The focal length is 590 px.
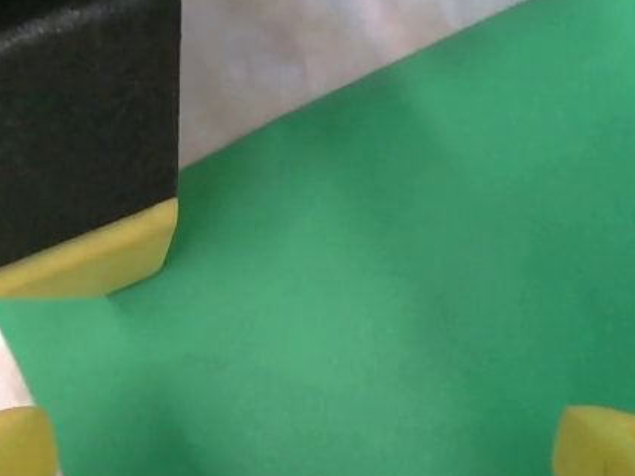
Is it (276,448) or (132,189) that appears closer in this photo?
(132,189)

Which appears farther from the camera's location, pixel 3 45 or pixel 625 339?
pixel 625 339

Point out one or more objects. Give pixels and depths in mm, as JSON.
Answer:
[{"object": "paper", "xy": [453, 253], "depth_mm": 142}]

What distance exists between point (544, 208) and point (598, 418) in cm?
7.3

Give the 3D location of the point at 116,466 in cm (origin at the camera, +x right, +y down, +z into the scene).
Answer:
(-4.0, 4.5, 11.7)

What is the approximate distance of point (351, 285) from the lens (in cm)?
13.6

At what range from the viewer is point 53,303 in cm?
12.3

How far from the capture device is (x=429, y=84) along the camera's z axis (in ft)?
0.505

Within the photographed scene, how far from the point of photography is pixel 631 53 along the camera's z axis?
16.8 centimetres

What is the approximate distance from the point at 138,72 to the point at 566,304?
0.375 ft

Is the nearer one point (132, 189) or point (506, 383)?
point (132, 189)

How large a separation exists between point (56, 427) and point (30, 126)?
2.77 inches

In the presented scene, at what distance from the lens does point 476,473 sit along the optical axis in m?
0.129

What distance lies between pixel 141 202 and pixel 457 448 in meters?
0.086

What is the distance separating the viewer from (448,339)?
136mm

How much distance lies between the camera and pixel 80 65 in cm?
6.9

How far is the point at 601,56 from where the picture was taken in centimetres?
16.6

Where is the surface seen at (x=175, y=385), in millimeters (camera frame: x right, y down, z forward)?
(-30, 31, 123)
